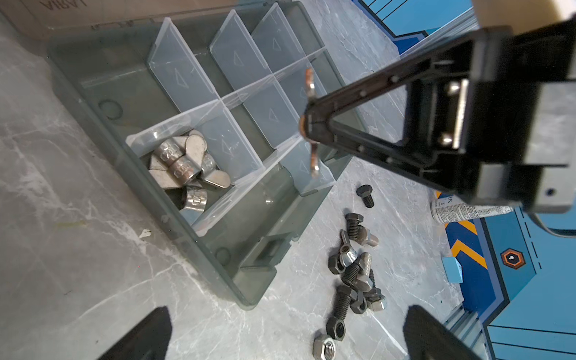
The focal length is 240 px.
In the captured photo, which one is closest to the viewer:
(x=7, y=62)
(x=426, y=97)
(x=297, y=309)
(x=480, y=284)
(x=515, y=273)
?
(x=426, y=97)

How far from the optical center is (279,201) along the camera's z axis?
28.0cm

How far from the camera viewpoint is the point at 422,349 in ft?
0.280

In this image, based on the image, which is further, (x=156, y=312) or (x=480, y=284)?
(x=480, y=284)

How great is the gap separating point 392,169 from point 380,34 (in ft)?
2.360

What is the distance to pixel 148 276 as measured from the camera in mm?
179

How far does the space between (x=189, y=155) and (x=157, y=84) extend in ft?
0.243

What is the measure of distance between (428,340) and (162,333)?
0.301 ft

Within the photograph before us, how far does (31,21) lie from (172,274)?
17.9 cm

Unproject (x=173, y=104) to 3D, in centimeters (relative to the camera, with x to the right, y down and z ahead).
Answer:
(-10.4, -6.4, 22.3)

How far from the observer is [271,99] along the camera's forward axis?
25.2cm

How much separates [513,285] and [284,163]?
0.691 metres

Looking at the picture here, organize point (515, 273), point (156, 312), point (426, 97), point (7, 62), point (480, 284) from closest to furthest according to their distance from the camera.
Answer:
1. point (156, 312)
2. point (426, 97)
3. point (7, 62)
4. point (515, 273)
5. point (480, 284)

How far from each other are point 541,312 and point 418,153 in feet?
2.458

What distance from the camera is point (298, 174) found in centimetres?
28.8

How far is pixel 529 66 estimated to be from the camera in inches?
3.53

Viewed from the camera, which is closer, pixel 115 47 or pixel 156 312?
pixel 156 312

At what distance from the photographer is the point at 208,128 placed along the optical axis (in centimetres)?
20.9

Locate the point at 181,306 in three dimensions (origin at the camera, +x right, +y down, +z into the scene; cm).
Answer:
(-8.2, 9.1, 18.8)

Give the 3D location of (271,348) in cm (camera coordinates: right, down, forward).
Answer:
(-1.5, 14.8, 22.9)

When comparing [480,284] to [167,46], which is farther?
[480,284]

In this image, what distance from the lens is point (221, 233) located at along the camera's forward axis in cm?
22.3

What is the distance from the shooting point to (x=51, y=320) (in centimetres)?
14.1
